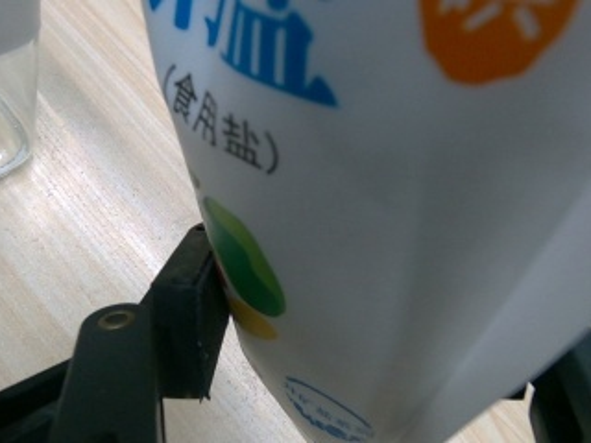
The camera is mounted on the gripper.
Prompt: How far is the spot at pixel (198, 414) from where the picture was taken?
[A] 10.5 cm
[B] 24.9 cm
[C] 6.8 cm
[D] 16.1 cm
Response: D

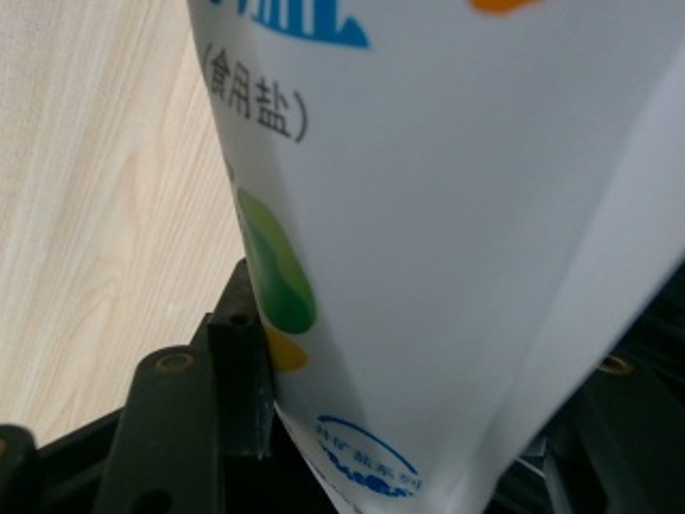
Prompt: How far is the spot at pixel (172, 24) from where the picture was taken?
[A] 20.4 cm
[B] 10.4 cm
Response: A

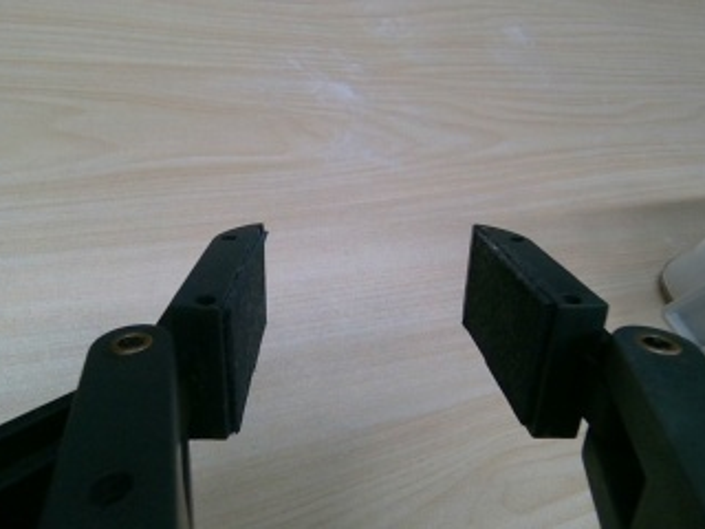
Prompt: How far is the spot at pixel (395, 219) from where the picture was taken?
[A] 12.5 cm
[B] 21.4 cm
Response: B

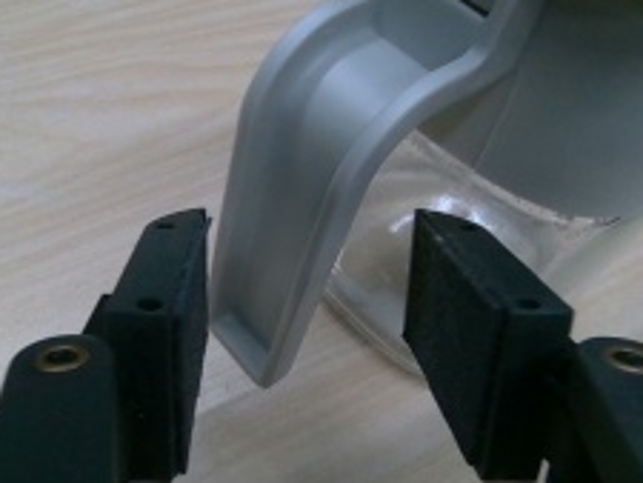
Prompt: How far is the spot at pixel (232, 15) from where the picture was taken?
[A] 24.4 cm
[B] 13.0 cm
[C] 3.7 cm
[D] 6.9 cm
Response: A

